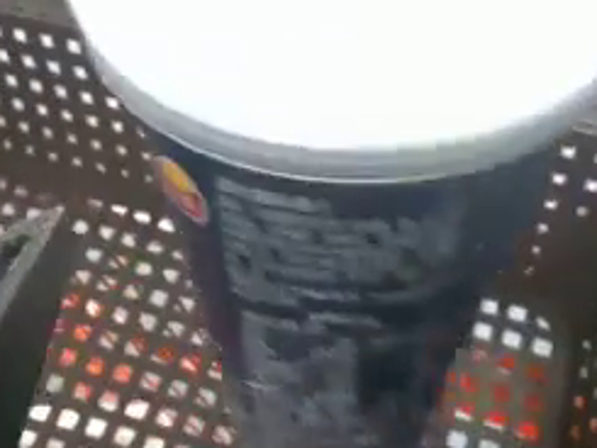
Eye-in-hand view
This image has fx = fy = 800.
For this photo, is pixel <115, 132> or the dark blue chips can @ <356, 329> closer to the camera?
[A] pixel <115, 132> [B] the dark blue chips can @ <356, 329>
Answer: [B]
How far back from the lens is pixel <366, 339>?
[A] 5.6 cm [B] 11.6 cm
Answer: [B]
How far is pixel <115, 132> located from the dark blue chips can @ <356, 329>?
[A] 23.0 cm [B] 10.5 cm
Answer: [A]
What distance separates pixel <398, 208> from pixel <420, 317>?
[A] 4.7 cm [B] 2.8 cm
Answer: [B]
Please report the distance between the lens and pixel <313, 293>.
[A] 10.6 cm [B] 5.0 cm
Answer: [A]
Find the real distance, not the image one, between pixel <366, 339> and pixel <317, 286>. I need it in cm.
Answer: 1.5 cm
